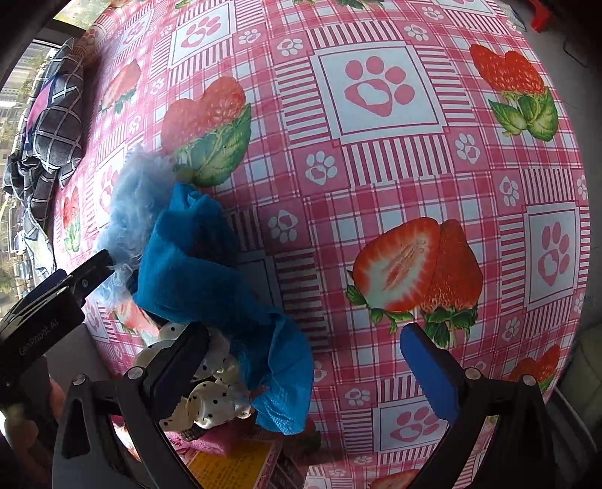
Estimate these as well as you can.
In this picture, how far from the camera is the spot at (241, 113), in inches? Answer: It's roughly 5.0 inches from the lens.
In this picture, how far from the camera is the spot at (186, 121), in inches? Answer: It's roughly 5.3 inches from the lens.
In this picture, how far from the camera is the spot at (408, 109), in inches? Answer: It's roughly 4.2 inches from the lens.
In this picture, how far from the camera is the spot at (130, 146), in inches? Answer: It's roughly 5.8 inches from the lens.
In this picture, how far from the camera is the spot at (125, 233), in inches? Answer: It's roughly 4.6 inches from the lens.
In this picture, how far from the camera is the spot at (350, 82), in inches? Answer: It's roughly 4.3 inches from the lens.
